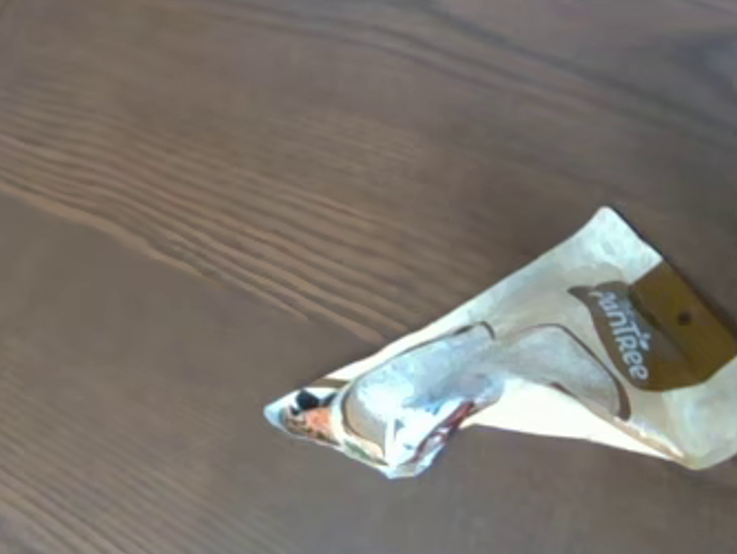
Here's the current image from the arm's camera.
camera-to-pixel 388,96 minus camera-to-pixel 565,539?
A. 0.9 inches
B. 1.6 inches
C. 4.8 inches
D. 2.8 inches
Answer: C.
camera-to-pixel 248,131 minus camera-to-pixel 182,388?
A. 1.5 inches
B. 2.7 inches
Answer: B.
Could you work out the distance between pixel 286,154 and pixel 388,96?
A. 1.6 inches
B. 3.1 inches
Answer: B.
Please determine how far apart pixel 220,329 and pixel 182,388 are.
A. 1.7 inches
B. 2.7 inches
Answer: A.
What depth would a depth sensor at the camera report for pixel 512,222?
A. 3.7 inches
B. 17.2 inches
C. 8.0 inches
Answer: B.
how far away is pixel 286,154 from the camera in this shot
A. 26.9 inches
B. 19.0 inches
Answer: B.
